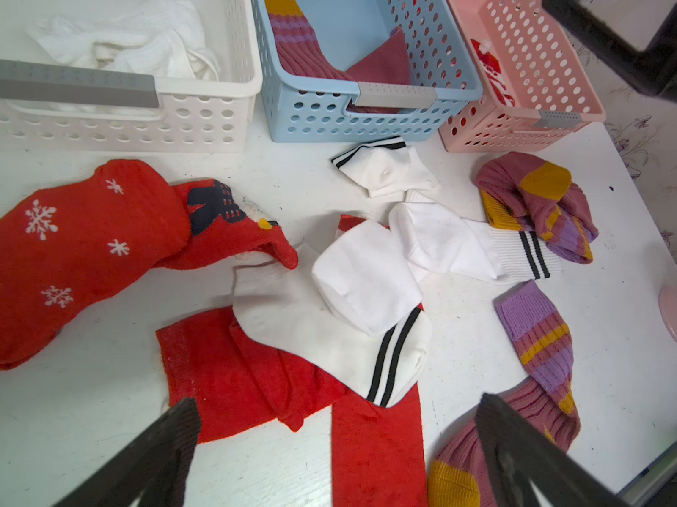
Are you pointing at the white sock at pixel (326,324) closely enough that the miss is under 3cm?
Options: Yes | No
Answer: No
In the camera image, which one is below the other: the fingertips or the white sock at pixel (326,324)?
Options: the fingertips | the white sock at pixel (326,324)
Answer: the fingertips
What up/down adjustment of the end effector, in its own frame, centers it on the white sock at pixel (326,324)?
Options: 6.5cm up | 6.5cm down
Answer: 6.5cm down
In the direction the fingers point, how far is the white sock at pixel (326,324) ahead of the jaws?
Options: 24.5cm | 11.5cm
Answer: 11.5cm
